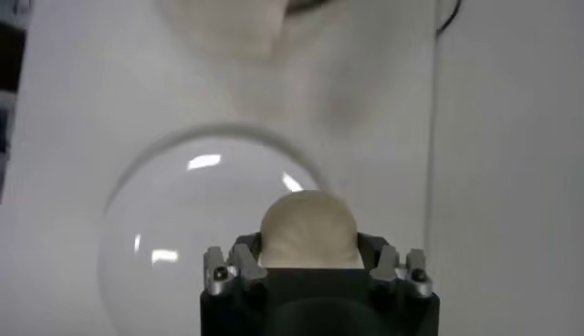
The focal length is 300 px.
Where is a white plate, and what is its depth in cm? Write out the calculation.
Pixel: (193, 200)
Edges: (109, 316), (257, 141)
Apparent size = √((257 - 109)² + (316 - 141)²) = 229 px
Real size ≈ 29.6 cm
Distance = focal length · real size / apparent size = 300 · 29.6 / 229 = 38.8 cm
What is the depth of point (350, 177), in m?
0.458
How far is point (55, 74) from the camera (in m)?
0.385
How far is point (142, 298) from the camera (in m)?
0.389
